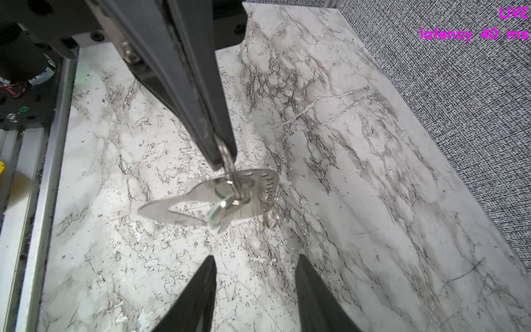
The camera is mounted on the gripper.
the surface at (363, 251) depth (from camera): 29 cm
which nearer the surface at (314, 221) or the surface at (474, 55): the surface at (314, 221)
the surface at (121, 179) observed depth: 27 cm
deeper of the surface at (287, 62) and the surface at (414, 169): the surface at (287, 62)
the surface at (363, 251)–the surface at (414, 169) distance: 22 cm
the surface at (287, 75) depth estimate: 43 cm
